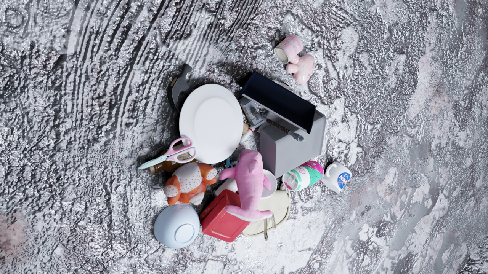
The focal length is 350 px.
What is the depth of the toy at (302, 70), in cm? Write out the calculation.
Opposite edges: (293, 76), (313, 57)
Real size across the view ≈ 9.7 cm
Apparent size = √((313 - 293)² + (76 - 57)²) = 28 px
Depth = focal length · real size / apparent size = 350 · 9.7 / 28 = 121.2 cm
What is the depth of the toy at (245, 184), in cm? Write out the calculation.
Opposite edges: (246, 149), (246, 221)
Real size across the view ≈ 22.7 cm
Apparent size = 221 - 149 = 72 px
Depth = focal length · real size / apparent size = 350 · 22.7 / 72 = 110.3 cm
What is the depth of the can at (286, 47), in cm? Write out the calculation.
Opposite edges: (278, 58), (299, 38)
Real size across the view ≈ 9.9 cm
Apparent size = √((299 - 278)² + (58 - 38)²) = 29 px
Depth = focal length · real size / apparent size = 350 · 9.9 / 29 = 119.5 cm
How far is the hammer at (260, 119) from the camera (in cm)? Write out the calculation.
Opposite edges: (240, 140), (304, 140)
Real size across the view ≈ 18.8 cm
Apparent size = 304 - 240 = 64 px
Depth = focal length · real size / apparent size = 350 · 18.8 / 64 = 102.8 cm
